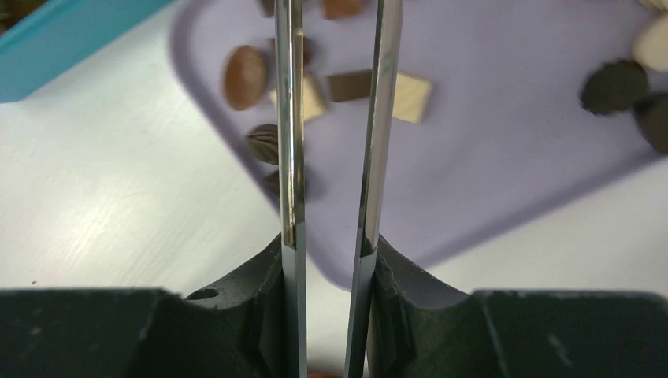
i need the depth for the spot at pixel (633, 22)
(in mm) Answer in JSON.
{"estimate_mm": 176}
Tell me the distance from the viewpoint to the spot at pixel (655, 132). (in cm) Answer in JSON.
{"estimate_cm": 18.0}
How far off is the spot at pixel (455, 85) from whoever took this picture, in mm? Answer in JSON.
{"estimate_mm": 198}
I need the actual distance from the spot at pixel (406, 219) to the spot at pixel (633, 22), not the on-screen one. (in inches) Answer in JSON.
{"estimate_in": 6.3}
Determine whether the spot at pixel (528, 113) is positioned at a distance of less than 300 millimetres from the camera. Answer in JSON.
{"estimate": true}
